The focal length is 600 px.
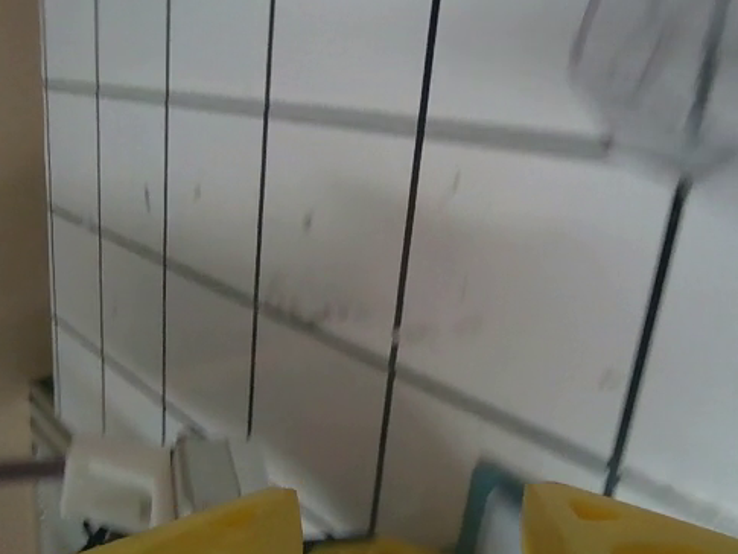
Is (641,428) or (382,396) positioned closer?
(641,428)

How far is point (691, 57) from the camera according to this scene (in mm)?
162

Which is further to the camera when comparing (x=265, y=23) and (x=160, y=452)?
(x=265, y=23)

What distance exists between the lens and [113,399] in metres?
0.48

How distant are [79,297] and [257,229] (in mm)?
262

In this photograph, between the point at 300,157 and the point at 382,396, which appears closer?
the point at 382,396

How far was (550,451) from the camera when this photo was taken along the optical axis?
207mm

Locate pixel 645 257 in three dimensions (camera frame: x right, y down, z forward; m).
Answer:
(0.083, -0.006, 0.177)

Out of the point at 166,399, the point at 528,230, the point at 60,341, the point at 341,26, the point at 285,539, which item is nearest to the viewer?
the point at 285,539

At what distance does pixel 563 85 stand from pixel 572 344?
0.275 feet

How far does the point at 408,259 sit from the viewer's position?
24.4 centimetres

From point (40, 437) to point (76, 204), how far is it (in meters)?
0.27

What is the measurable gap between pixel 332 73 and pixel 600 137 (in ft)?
0.42

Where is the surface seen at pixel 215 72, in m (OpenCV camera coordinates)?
(-0.081, -0.109, 0.326)

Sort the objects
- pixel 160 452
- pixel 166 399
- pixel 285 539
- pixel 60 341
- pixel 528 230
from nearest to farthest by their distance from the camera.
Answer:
pixel 285 539 → pixel 160 452 → pixel 528 230 → pixel 166 399 → pixel 60 341

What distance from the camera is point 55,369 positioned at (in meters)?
0.57

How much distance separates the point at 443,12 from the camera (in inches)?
8.65

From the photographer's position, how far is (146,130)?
1.268 feet

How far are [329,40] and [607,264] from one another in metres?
0.15

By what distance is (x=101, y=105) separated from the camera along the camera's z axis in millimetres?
430

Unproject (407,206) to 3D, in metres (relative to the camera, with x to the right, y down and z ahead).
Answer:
(0.015, -0.028, 0.242)

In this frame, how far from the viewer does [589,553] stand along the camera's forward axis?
66 millimetres

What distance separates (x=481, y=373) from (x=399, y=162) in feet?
0.29
